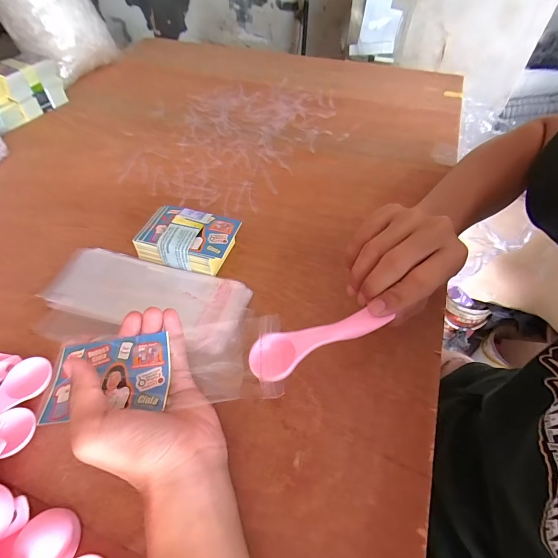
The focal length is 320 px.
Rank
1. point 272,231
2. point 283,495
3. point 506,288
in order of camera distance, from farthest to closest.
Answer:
point 506,288
point 272,231
point 283,495

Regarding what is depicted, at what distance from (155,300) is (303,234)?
0.184 m

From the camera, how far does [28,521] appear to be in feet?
0.699

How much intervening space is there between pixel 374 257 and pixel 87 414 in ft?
0.690

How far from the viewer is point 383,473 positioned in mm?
237

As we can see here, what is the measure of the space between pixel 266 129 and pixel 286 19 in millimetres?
879

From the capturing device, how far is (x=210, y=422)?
228 mm

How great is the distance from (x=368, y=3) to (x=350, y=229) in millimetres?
826

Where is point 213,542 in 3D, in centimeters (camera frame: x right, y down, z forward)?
(-3.5, 14.3, 17.6)

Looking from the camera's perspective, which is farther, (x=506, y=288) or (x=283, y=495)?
(x=506, y=288)

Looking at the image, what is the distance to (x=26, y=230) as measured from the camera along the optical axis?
0.397 meters

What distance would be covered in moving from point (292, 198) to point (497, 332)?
110.6 cm

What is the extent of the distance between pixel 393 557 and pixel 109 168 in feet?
1.853

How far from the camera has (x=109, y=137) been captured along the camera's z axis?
550mm

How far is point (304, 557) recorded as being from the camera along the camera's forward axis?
0.683 ft

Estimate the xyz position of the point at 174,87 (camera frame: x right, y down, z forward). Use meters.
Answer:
(-0.213, -0.391, 0.661)

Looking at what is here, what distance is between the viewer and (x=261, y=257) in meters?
0.370

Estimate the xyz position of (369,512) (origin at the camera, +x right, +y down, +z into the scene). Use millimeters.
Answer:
(63, 161, 223)

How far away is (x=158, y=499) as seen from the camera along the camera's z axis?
18.4 centimetres

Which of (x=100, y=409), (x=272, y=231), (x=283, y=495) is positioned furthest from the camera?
(x=272, y=231)

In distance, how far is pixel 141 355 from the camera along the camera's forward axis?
249 millimetres

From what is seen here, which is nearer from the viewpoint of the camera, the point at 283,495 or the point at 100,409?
the point at 100,409
